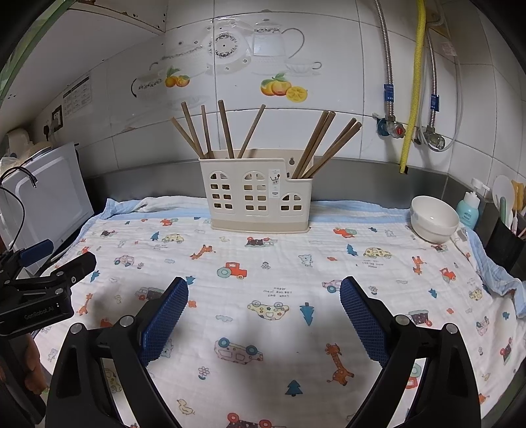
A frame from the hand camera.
Which is nearer in depth, the cloth located at (265,298) or the cream plastic utensil holder located at (251,192)?
Options: the cloth | the cream plastic utensil holder

the cloth

Any idea how wide the cream plastic utensil holder located at (251,192) is?
Options: 1.8 cm | 18.7 cm | 8.6 cm | 4.0 cm

18.7 cm

